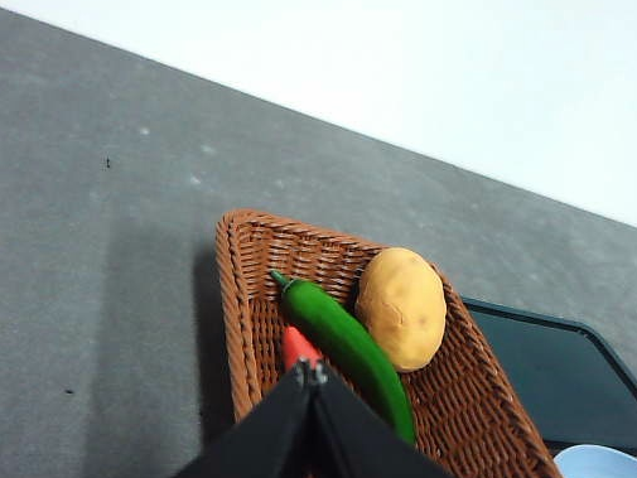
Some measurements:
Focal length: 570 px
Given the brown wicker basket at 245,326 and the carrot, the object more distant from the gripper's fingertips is the carrot.
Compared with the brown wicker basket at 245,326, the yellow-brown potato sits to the right in the photo.
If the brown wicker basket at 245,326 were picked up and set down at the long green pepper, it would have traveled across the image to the right.
